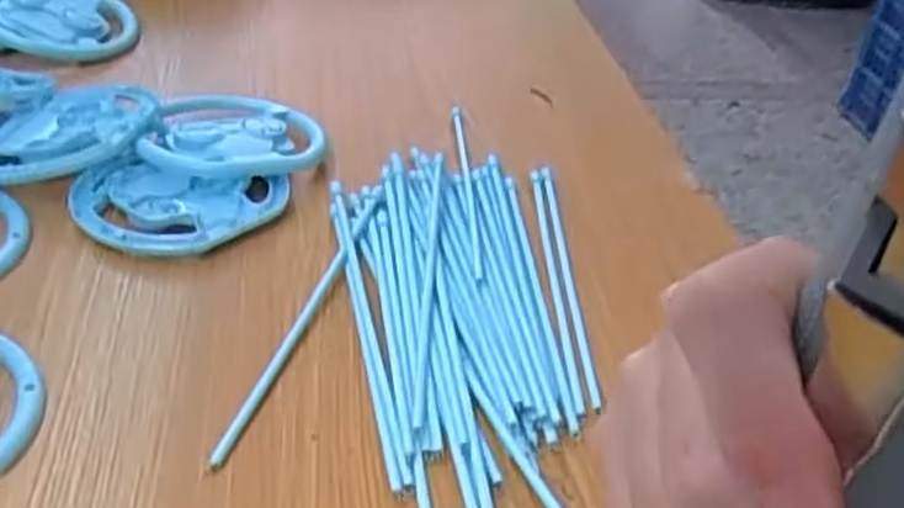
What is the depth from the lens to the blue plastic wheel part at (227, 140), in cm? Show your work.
Edge pixels: (136, 142), (327, 140)
Real size across the line of sight ≈ 10.4 cm
Apparent size = √((327 − 136)² + (142 − 140)²) = 191 px
Focal length ≈ 950 px
Depth = focal length × real size ÷ apparent size = 950 × 10.4 ÷ 191 = 51.7 cm
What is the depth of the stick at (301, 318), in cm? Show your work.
Edge pixels: (379, 196), (212, 468)
Real size across the line of sight ≈ 14.1 cm
Apparent size = √((379 − 212)² + (468 − 196)²) = 319 px
Depth = focal length × real size ÷ apparent size = 950 × 14.1 ÷ 319 = 42.0 cm
